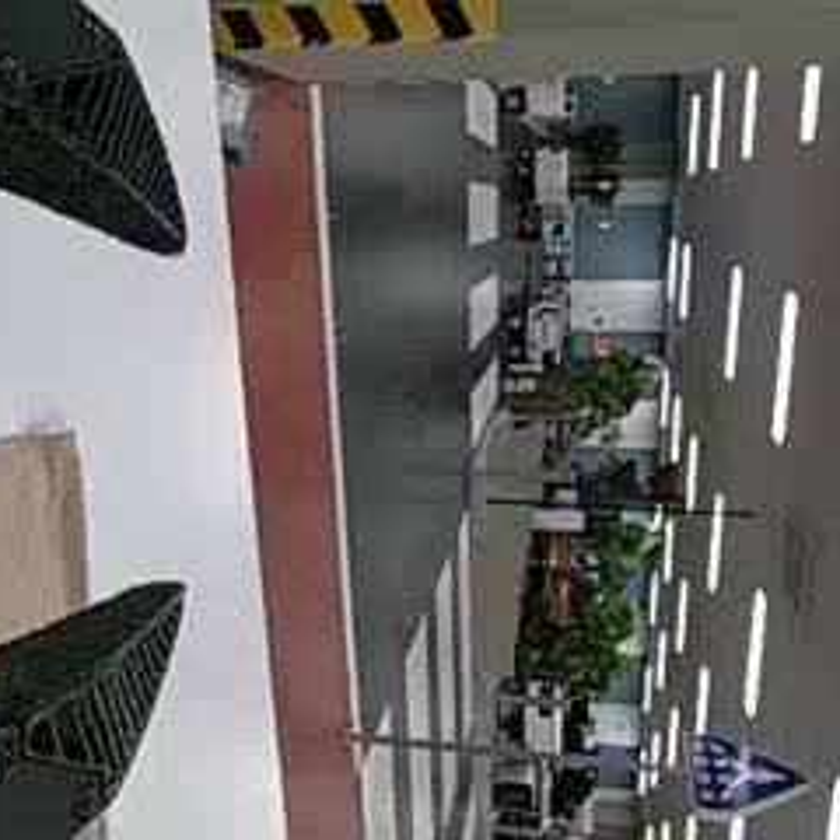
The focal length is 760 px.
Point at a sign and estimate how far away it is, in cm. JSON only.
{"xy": [743, 782], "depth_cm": 312.8}
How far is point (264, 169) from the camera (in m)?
2.581
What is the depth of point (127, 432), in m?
0.427
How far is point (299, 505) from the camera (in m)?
3.038
